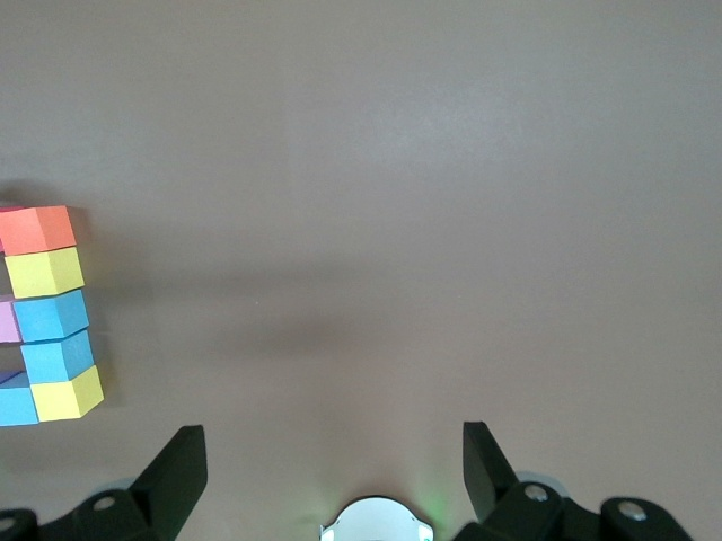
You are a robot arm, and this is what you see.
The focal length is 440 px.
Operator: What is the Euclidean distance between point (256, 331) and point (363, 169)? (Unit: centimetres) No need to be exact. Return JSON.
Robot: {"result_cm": 30}
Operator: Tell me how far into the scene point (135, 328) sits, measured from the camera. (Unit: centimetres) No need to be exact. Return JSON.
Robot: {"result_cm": 68}
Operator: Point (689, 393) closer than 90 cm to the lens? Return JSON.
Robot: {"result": true}
